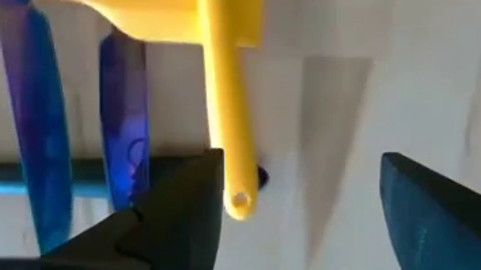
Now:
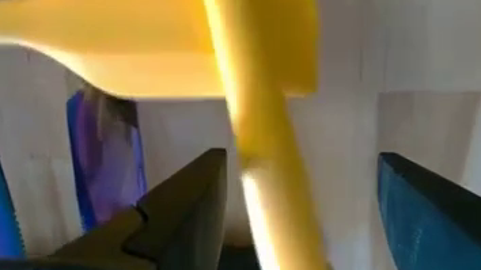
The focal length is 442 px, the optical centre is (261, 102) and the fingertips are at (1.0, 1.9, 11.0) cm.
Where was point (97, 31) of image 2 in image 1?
out of view
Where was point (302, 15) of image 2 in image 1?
out of view
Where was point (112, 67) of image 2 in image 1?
[135, 20]
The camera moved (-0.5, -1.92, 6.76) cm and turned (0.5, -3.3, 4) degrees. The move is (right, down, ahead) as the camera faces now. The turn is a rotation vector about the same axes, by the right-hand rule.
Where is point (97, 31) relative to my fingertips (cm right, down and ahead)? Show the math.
Same point in image 1: out of view, so can't triangulate
Depth by eye ≈ 10.1 cm
Right of the camera = (x - centre x) × depth / focal length = (97 - 261) × 10.1 / 442 = -3.7 cm
Down from the camera = (y - centre y) × depth / focal length = (31 - 102) × 10.1 / 442 = -1.6 cm
Offset = (right, down, depth) - fingertips = (-3.7, -1.6, 10.1) - (1.0, 1.9, 11.0) = (-4.7, -3.5, -0.9) cm
Between the fingers? no
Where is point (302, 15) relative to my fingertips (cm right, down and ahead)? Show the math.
Same point in image 1: out of view, so can't triangulate
Depth by eye ≈ 9.8 cm
Right of the camera = (x - centre x) × depth / focal length = (302 - 261) × 9.8 / 442 = 0.9 cm
Down from the camera = (y - centre y) × depth / focal length = (15 - 102) × 9.8 / 442 = -1.9 cm
Offset = (right, down, depth) - fingertips = (0.9, -1.9, 9.8) - (1.0, 1.9, 11.0) = (-0.1, -3.8, -1.2) cm
Between the fingers? no
